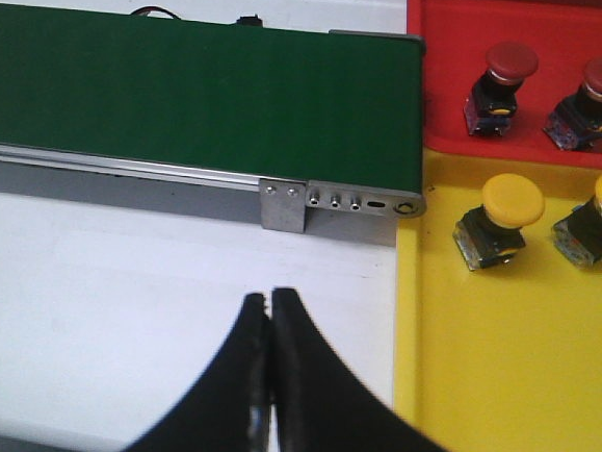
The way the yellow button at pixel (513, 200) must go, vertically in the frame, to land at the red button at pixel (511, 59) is up.
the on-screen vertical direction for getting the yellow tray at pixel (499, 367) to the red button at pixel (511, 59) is up
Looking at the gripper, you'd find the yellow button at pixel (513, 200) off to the right in this shot.
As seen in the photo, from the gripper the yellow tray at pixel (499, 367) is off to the right.
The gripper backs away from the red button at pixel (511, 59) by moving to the left.
